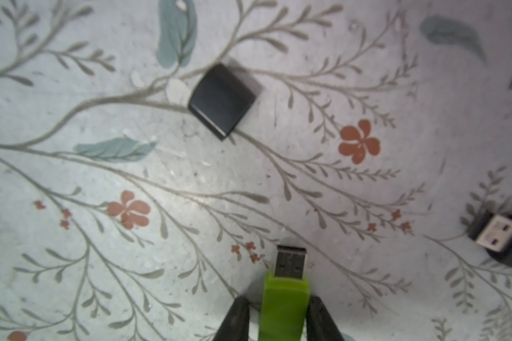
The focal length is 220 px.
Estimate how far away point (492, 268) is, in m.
0.09
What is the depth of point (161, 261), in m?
0.09
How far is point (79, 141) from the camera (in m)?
0.07
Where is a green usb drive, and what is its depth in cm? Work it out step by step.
Location: (287, 285)
Endpoints: (261, 303), (307, 308)
Apparent size = sqrt((307 - 261)^2 + (308 - 303)^2) = 46 px
Actual size ≈ 1.9 cm
Depth = focal length * actual size / apparent size = 220 * 1.9 / 46 = 9.1 cm
